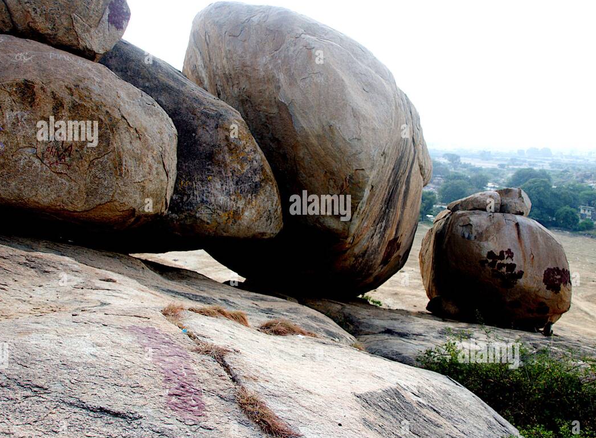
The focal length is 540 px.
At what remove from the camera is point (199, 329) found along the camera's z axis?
3881 mm

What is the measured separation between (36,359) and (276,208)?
5.00m

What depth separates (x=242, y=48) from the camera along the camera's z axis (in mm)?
8107

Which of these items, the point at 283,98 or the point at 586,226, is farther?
the point at 586,226

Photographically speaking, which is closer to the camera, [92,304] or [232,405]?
[232,405]

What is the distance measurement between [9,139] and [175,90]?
2.39 metres

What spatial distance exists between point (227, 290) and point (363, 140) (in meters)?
2.76

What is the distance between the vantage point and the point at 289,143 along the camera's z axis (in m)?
7.79

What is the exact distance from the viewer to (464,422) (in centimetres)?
423

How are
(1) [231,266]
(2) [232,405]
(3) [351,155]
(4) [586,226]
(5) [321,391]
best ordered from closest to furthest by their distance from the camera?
(2) [232,405] < (5) [321,391] < (3) [351,155] < (1) [231,266] < (4) [586,226]

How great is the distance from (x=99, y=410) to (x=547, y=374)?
18.7ft

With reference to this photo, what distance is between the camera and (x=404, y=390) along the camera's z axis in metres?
4.11

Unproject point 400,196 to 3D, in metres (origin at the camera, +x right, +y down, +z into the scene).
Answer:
(1.78, -0.38, 9.25)

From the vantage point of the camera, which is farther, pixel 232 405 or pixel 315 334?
pixel 315 334

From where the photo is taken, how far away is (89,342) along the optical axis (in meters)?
3.11

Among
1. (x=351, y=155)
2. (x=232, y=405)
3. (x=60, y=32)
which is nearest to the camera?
(x=232, y=405)

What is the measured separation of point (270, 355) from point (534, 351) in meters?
5.38

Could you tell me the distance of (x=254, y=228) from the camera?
7362mm

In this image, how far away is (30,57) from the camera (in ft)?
17.7

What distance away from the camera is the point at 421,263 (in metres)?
12.2

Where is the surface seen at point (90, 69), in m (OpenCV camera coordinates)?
(-2.16, -1.56, 5.74)

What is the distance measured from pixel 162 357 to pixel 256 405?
65 cm

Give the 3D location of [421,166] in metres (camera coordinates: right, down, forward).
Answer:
(2.30, -0.97, 9.89)
